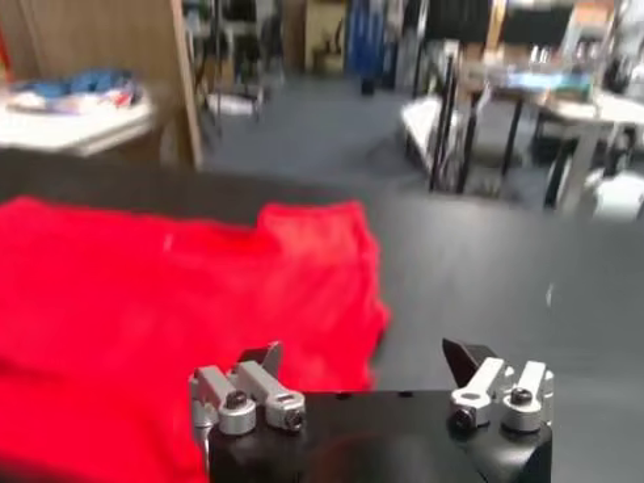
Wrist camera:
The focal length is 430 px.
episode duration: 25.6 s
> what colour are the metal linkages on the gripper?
They're silver.
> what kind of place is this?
A cluttered lab or workshop
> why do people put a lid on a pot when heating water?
It keeps the heat and steam in, so the water boils sooner.
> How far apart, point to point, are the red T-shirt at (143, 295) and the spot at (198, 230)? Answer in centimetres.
12.8 cm
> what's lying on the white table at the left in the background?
A pile of stuff that looks like crumpled blue, white and red cloth is on it.
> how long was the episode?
The episode was 25.6 s long.
